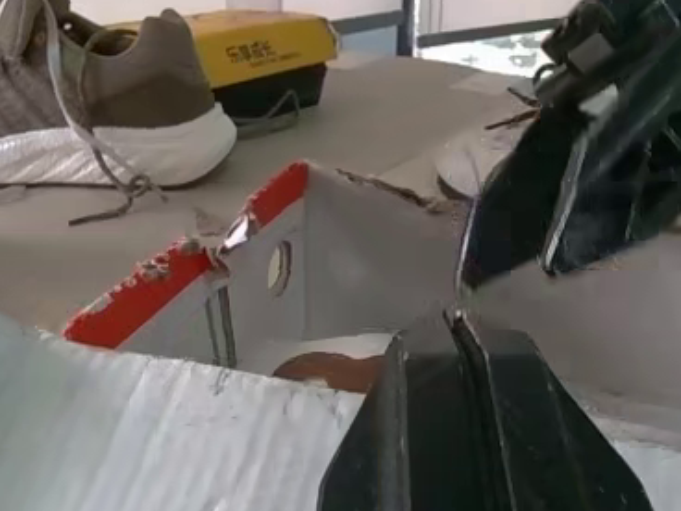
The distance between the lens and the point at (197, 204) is 43.7 cm.
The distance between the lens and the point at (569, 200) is 15.7 cm.
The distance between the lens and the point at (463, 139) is 56.3 cm.
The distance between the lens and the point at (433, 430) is 6.7 cm.
